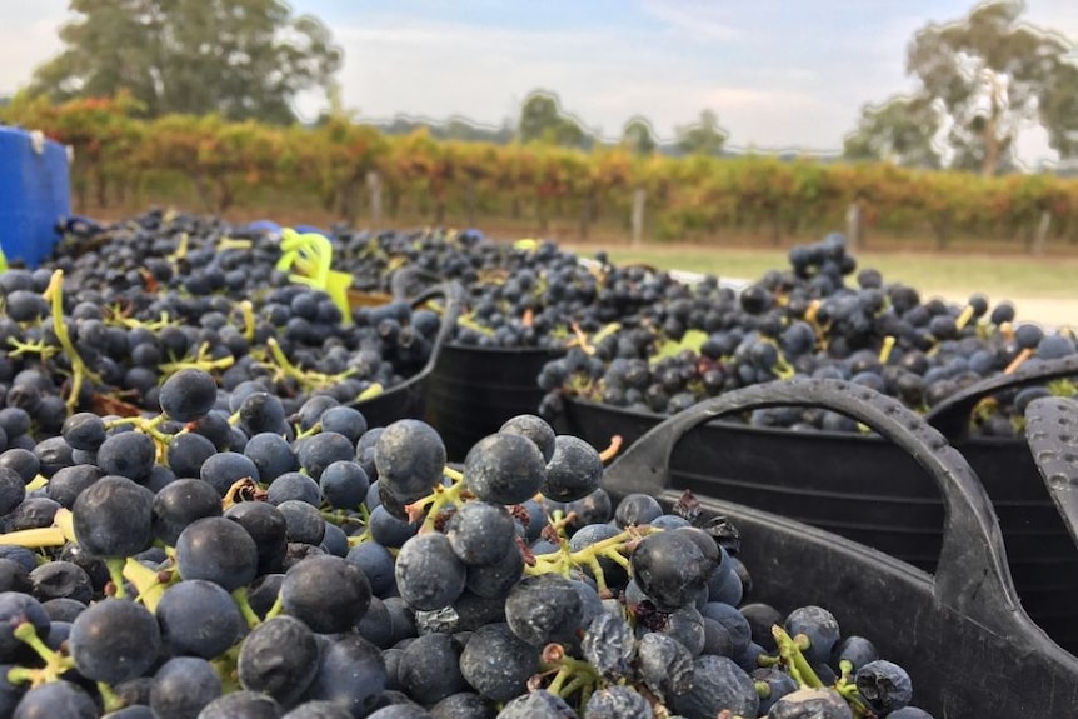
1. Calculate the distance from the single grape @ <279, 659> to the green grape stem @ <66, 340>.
About 22.4 cm.
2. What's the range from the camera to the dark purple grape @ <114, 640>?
About 22.6 cm.
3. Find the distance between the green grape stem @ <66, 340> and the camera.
About 41.5 cm.
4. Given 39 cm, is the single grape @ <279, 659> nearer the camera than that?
Yes.
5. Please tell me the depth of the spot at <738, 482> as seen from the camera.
About 43.9 cm.
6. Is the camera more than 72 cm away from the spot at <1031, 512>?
No.
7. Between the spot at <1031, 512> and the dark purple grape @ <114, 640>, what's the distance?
About 31.0 cm.
